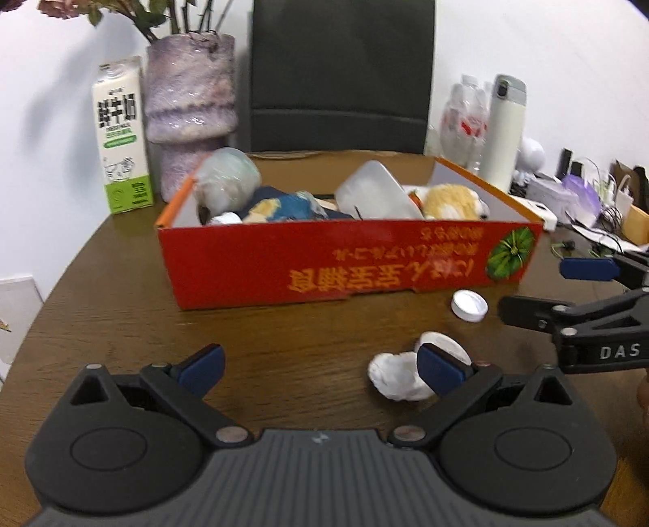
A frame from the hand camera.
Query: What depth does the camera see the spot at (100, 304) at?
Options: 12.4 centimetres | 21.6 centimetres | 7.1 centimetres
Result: 21.6 centimetres
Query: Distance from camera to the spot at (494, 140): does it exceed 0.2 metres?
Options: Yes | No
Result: Yes
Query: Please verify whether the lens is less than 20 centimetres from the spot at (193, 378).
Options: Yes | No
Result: Yes
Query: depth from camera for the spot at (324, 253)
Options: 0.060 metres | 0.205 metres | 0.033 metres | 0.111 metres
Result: 0.205 metres
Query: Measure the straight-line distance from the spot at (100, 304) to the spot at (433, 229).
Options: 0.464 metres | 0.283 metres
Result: 0.283 metres
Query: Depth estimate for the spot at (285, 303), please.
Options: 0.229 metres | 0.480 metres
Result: 0.229 metres
